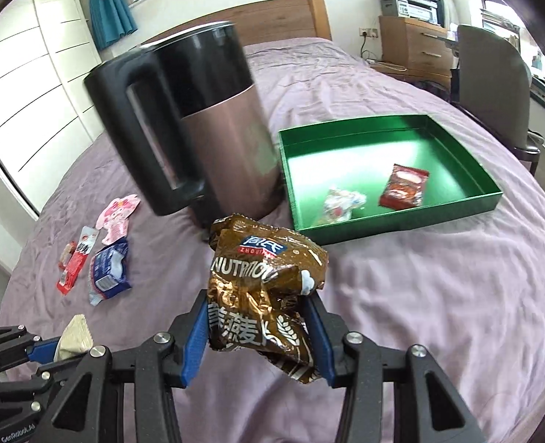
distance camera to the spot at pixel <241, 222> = 13.3 cm
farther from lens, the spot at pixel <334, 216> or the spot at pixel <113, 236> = the spot at pixel <113, 236>
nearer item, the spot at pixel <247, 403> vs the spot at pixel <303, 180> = the spot at pixel <247, 403>
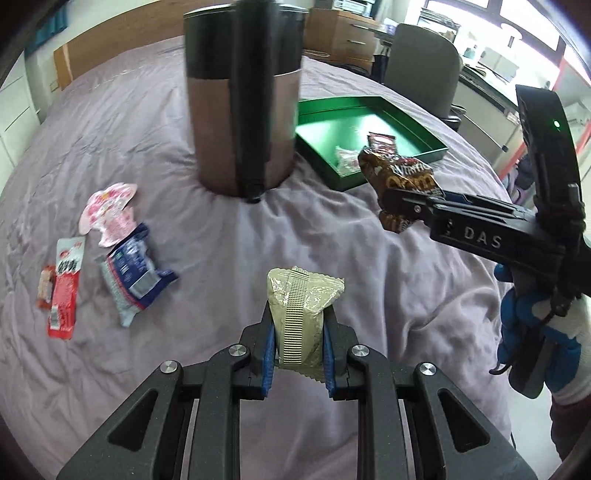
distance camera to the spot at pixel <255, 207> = 25.9 cm
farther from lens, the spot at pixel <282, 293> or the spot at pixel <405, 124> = the spot at pixel <405, 124>
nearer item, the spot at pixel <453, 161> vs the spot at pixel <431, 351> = the spot at pixel <431, 351>
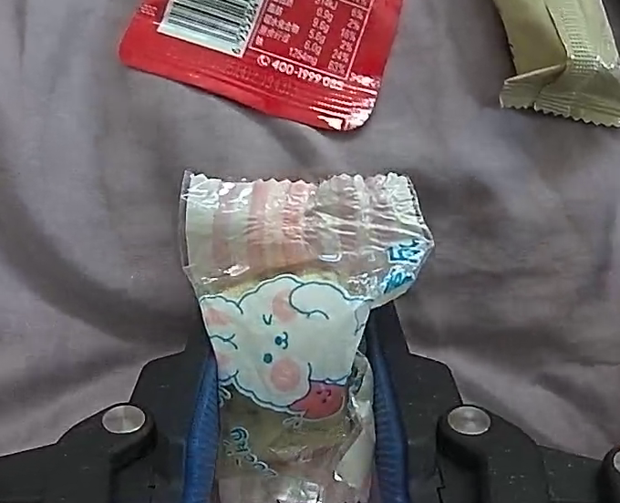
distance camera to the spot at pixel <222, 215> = 10.9 cm
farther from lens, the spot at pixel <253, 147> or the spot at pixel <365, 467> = the spot at pixel <253, 147>
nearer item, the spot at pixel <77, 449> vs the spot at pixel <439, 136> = the spot at pixel <77, 449>
